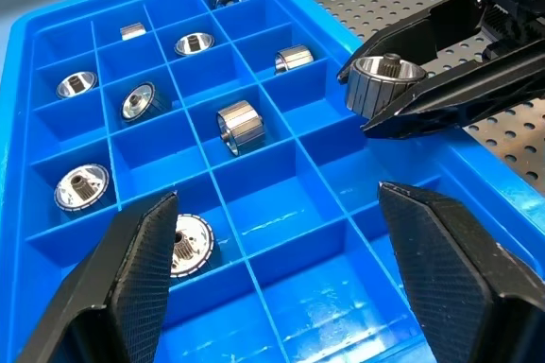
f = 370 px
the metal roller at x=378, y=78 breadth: 0.032 m.
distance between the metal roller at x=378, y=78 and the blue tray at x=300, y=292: 0.110 m.
